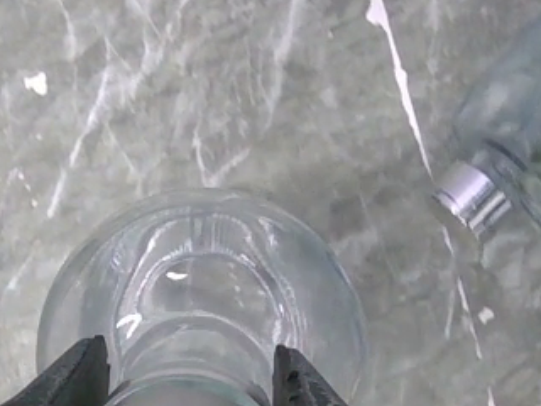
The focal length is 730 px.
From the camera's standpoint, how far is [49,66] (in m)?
0.382

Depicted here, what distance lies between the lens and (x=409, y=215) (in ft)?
1.235

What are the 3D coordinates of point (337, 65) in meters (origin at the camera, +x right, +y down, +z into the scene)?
(0.033, -0.069, 0.381)

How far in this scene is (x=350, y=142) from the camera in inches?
14.91

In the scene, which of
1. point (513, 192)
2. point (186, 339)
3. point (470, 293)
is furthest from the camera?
point (470, 293)

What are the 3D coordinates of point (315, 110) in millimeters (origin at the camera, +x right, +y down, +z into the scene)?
(22, -46, 380)

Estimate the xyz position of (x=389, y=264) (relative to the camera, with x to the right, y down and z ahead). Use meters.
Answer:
(0.060, 0.032, 0.375)

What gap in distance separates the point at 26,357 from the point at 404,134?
228mm

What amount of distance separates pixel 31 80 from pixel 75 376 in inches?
11.68

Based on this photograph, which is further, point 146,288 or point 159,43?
point 159,43

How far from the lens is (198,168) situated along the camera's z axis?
378 mm

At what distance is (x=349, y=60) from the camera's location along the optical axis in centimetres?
38.1

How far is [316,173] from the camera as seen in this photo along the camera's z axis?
37.8 cm

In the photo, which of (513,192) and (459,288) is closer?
(513,192)

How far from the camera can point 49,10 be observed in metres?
0.384

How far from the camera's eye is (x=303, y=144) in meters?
0.379

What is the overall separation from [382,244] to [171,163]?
116mm

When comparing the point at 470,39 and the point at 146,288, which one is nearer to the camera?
the point at 146,288

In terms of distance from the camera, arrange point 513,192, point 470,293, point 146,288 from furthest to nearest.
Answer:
point 470,293
point 513,192
point 146,288

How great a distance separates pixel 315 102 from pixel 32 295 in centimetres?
17.7

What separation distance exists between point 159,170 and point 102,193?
0.033 metres

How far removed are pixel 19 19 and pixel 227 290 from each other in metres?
0.265

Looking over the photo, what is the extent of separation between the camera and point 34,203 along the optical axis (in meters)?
0.378
